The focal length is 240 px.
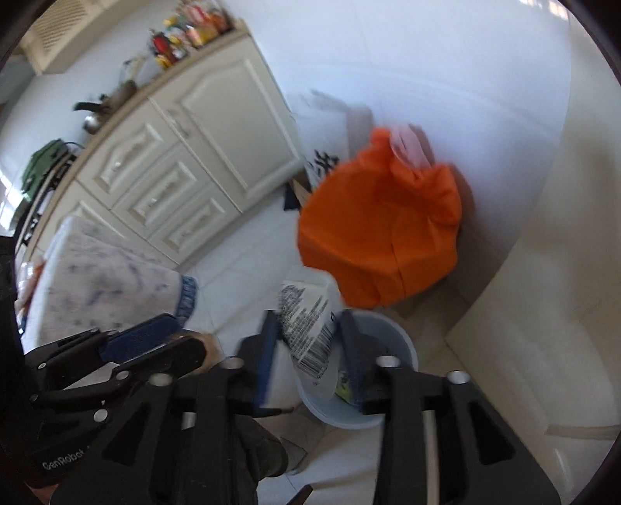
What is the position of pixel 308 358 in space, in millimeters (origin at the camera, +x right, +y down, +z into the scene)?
(2, 50, 108)

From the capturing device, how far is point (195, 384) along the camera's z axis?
0.219 ft

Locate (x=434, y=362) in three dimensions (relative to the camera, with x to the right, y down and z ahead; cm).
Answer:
(38.0, 31.4, 57.6)

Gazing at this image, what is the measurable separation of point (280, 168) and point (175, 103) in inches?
21.74

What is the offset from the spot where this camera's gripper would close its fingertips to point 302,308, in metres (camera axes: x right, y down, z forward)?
(-0.002, -0.012, -0.020)

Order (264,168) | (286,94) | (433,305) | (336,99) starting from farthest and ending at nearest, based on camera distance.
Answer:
(264,168) → (286,94) → (433,305) → (336,99)

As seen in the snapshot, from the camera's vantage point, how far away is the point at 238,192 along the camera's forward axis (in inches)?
39.55

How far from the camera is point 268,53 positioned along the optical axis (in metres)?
0.599

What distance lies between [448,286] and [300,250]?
1.692 feet

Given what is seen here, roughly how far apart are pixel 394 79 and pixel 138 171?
86.1 cm

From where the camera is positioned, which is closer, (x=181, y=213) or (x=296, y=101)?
(x=296, y=101)

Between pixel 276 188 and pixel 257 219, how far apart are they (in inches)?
6.97

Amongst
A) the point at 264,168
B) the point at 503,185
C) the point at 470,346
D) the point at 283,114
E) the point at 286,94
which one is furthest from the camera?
the point at 264,168

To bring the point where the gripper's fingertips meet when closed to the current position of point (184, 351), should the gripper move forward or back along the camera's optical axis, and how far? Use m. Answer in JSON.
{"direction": "back", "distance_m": 0.032}

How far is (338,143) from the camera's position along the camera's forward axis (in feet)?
1.697

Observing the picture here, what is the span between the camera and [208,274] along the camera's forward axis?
1073 mm

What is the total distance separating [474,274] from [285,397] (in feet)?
2.201

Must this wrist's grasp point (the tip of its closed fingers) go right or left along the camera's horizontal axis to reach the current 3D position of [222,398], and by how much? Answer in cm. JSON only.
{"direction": "left", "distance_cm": 2.6}

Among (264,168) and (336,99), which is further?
(264,168)

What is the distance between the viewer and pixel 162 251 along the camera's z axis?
971mm

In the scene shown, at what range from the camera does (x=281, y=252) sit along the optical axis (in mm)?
996

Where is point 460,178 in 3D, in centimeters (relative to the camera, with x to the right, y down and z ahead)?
(29.7, -14.6, 37.0)

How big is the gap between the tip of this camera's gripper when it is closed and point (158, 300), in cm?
28.8

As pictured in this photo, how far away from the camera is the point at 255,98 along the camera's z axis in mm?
757

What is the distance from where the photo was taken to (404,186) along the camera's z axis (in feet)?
1.347

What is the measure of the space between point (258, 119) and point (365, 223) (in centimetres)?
66.2

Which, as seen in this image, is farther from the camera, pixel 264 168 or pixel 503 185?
pixel 264 168
